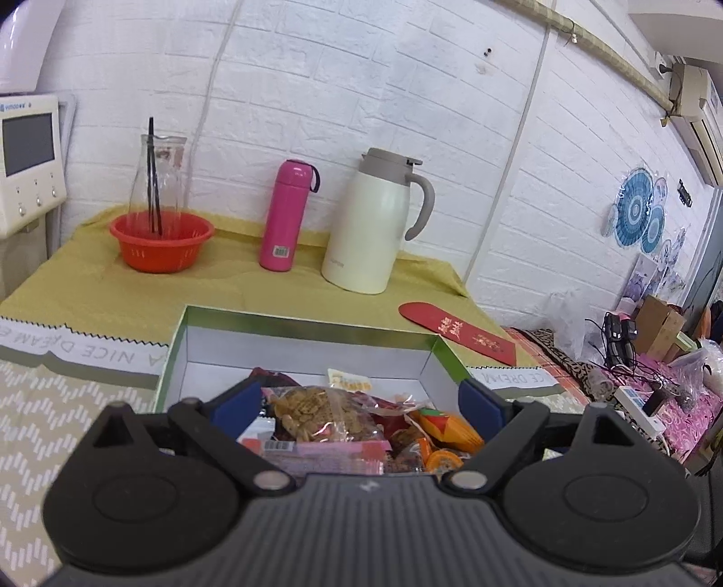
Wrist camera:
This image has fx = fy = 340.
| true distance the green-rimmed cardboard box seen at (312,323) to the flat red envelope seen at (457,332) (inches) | 12.8 |
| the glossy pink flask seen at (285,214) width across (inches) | 2.5 |
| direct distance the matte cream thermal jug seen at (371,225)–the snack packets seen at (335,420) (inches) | 15.9 |
